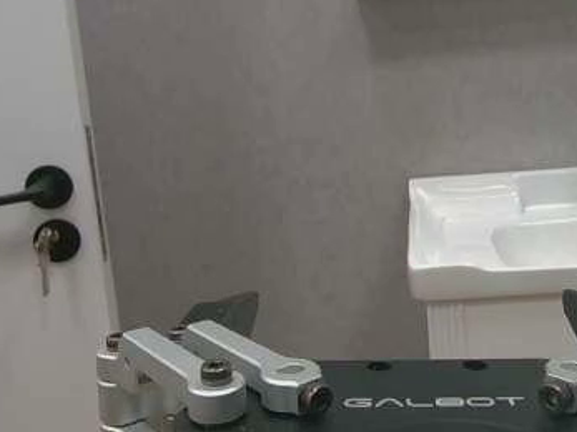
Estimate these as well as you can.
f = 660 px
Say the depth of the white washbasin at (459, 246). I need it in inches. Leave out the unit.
40

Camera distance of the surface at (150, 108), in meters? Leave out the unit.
1.37

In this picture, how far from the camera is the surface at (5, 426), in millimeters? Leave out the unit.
888

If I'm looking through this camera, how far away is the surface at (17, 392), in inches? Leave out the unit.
35

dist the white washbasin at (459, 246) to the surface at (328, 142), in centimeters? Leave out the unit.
40

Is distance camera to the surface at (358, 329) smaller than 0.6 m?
Nope.

